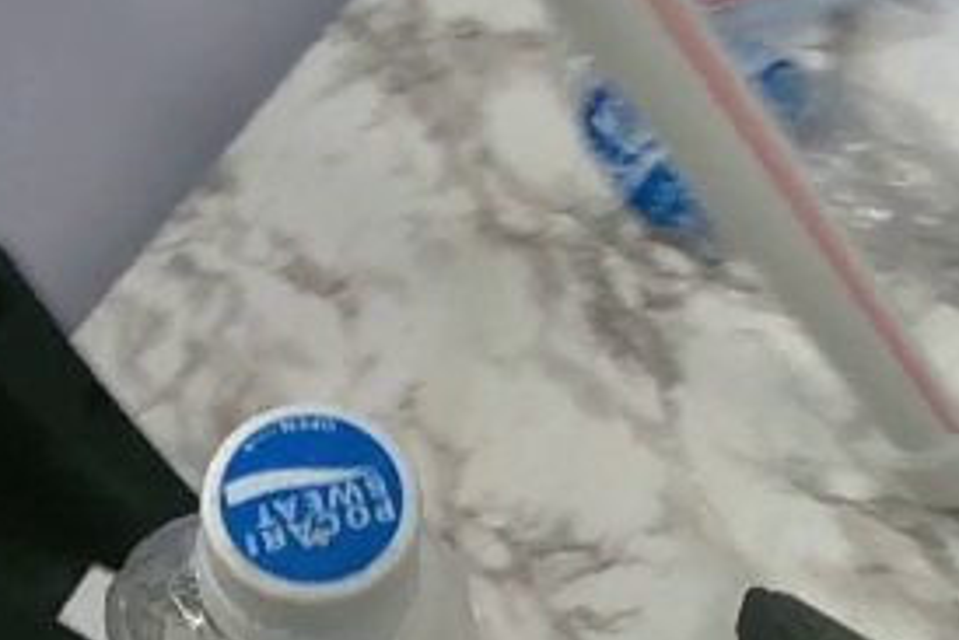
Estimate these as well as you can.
Question: How much jaw opening does the blue label at [313, 484] require (cm)?
Answer: The blue label at [313, 484]: about 2.4 centimeters.

Question: I want to know how far the bottle cap at [306, 557] is from the camera. Give it in cm.
Answer: The camera is 17.9 centimeters from the bottle cap at [306, 557].

